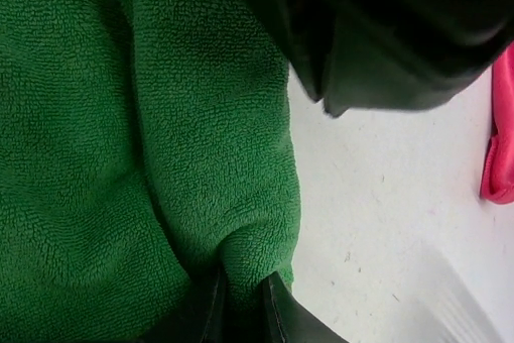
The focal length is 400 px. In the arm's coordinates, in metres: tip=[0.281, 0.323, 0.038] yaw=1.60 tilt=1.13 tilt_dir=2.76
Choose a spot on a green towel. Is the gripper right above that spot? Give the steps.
Green towel: pixel (106, 152)
Going straight down, the gripper lands at: (203, 275)
Offset right in the image ≈ -0.044 m
Offset up in the image ≈ 0.045 m
Image right, in the arm's axes = (cos(yaw), sin(yaw)) = (cos(1.60), sin(1.60)) = (-0.029, 1.000)
Image up, in the arm's axes = (-sin(yaw), cos(yaw)) = (-1.000, -0.029)
Move = offset right × image right + offset up × image up = -0.044 × (-0.029, 1.000) + 0.045 × (-1.000, -0.029) = (-0.044, -0.045) m
New position = tip + move = (0.281, 0.323) + (-0.044, -0.045) = (0.237, 0.278) m
Length of the move = √((-0.044)² + (-0.045)²) = 0.063 m
Lined up (within 0.02 m)? 0.063 ≥ 0.02, so no
